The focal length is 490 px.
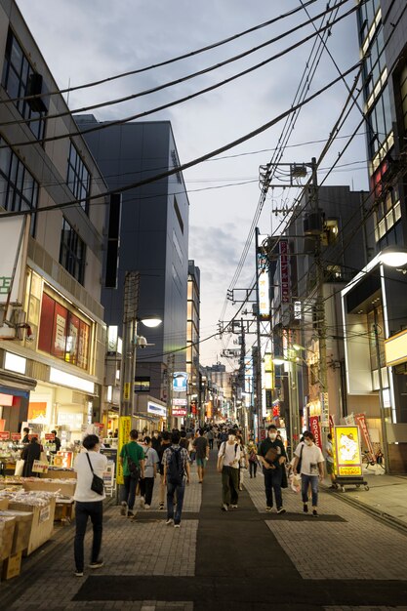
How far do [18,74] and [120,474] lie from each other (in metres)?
14.1

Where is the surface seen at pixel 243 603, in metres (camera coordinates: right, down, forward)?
(0.44, 3.28, 5.38)

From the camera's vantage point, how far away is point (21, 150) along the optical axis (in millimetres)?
17328

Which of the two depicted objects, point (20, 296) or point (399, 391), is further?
point (399, 391)

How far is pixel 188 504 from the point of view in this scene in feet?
42.1

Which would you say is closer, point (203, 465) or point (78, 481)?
point (78, 481)

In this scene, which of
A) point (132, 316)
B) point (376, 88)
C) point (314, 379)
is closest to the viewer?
point (132, 316)

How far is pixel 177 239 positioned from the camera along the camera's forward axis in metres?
70.0

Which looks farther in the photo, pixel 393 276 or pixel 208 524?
pixel 393 276

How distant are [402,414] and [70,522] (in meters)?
16.3

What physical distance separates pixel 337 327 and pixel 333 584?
83.6ft

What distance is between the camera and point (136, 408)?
1790 inches

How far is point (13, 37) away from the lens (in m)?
17.0

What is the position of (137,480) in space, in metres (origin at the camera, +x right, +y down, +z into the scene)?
(-1.43, 3.77, 10.52)

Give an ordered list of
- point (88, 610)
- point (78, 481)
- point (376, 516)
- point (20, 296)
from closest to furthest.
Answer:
point (88, 610) → point (78, 481) → point (20, 296) → point (376, 516)

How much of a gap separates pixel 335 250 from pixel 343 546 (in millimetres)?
28991

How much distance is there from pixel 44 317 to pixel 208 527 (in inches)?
479

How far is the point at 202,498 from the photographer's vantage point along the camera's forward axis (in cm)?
1399

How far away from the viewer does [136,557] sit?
728 centimetres

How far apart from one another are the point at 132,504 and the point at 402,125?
65.2 ft

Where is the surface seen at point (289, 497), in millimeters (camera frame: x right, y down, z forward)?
(2549, 5691, 14508)

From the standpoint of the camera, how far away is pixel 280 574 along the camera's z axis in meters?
6.50

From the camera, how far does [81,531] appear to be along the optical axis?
6.50 metres
